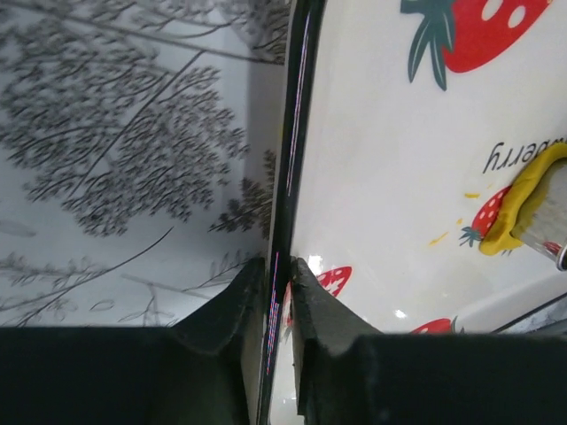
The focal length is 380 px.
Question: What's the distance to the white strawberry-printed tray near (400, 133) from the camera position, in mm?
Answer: 143 mm

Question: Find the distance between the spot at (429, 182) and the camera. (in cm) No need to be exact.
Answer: 17 cm

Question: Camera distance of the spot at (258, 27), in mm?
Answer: 101 mm

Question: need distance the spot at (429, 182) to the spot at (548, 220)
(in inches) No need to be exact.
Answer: 4 in

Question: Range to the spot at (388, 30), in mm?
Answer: 117 mm

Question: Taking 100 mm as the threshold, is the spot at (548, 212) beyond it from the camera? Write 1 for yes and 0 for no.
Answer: 1

